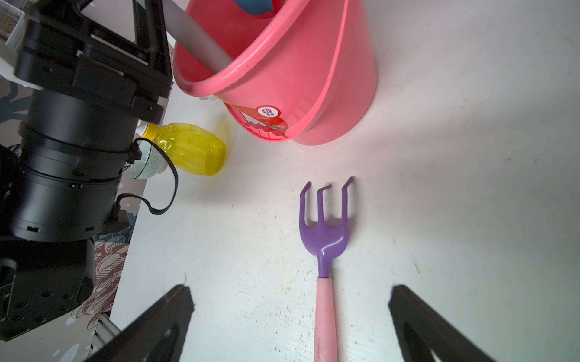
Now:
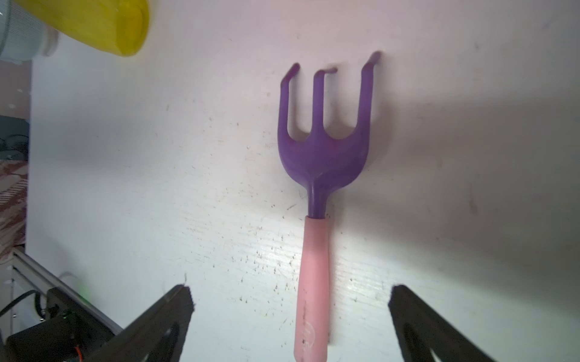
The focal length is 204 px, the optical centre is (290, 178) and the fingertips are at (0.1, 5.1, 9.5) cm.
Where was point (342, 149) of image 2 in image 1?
[336, 232]
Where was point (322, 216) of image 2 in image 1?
[327, 276]
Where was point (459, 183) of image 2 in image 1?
[406, 252]
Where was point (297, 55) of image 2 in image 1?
[310, 177]
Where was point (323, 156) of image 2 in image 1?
[325, 236]
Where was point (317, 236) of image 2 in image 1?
[324, 289]
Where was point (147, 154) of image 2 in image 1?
[215, 237]
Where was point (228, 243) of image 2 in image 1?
[267, 302]
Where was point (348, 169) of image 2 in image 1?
[340, 245]
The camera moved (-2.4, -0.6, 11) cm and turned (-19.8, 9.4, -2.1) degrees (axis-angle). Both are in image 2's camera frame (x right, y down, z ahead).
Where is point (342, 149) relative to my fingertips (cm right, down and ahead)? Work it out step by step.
Same point in image 1: (336, 232)
Lens distortion: small
Without the rotation = (336, 232) rotated by (19.8, -9.4, 2.1) degrees = (300, 161)
Shift in x = 300 − 342 = -42 px
Pixels from centre = 300 − 290 = 10 px
Depth = (focal length × move right − pixels from centre × move ahead) ÷ shift = (204 × (-2.4) − 10 × 11) ÷ (-42) = (-489.6 − 110) ÷ (-42) = -599.6 ÷ (-42) = 14.3 cm
Right of the camera = (x − centre x) × depth ÷ focal length = (342 − 290) × 14.3 ÷ 204 = 3.6 cm
Down from the camera = (y − centre y) × depth ÷ focal length = (149 − 178) × 14.3 ÷ 204 = -2.0 cm
Offset = (right, down, depth) − fingertips = (3.6, -2.0, 14.3) − (0.1, 5.1, 9.5) = (3.5, -7.1, 4.8) cm
If I closed now, would that point be between the fingertips? no
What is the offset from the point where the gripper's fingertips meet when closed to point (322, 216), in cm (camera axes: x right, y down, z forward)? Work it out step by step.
Same point in image 1: (327, 276)
Lens distortion: small
Without the rotation = (327, 276) rotated by (19.8, -9.4, 2.1) degrees = (289, 199)
Shift in x = 289 − 322 = -33 px
Pixels from centre = 289 − 290 = -1 px
Depth = (focal length × move right − pixels from centre × move ahead) ÷ shift = (204 × (-2.4) − (-1) × 11) ÷ (-33) = (-489.6 − (-11)) ÷ (-33) = -478.6 ÷ (-33) = 14.5 cm
Right of the camera ≈ 2.2 cm
Down from the camera ≈ 2.5 cm
Offset = (right, down, depth) − fingertips = (2.2, 2.5, 14.5) − (0.1, 5.1, 9.5) = (2.1, -2.6, 5.0) cm
If I closed now, would that point be between the fingertips? no
